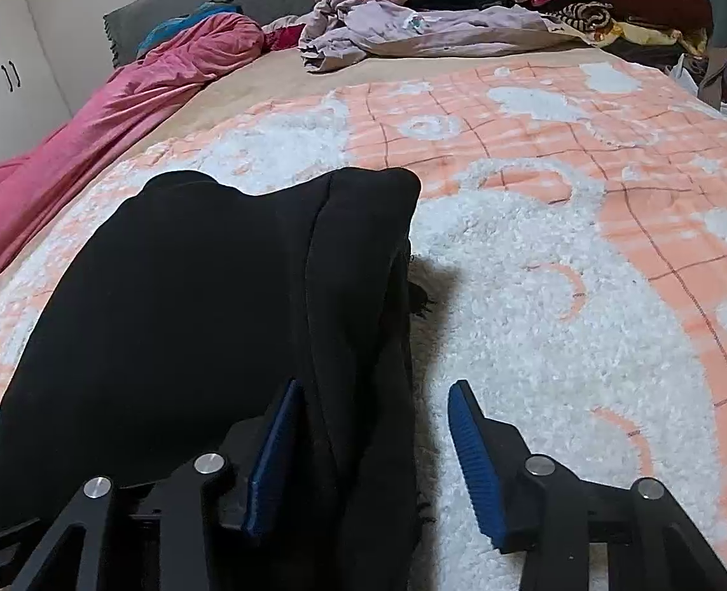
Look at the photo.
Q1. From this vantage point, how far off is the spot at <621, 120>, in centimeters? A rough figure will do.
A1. 29

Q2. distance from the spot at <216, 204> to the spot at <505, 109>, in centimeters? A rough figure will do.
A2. 31

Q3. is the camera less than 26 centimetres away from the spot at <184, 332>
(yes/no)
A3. yes

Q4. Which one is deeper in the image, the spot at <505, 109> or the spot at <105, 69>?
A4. spot at <105, 69>

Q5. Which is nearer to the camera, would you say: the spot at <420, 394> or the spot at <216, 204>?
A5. spot at <420, 394>

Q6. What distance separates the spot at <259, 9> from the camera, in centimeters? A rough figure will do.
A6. 150

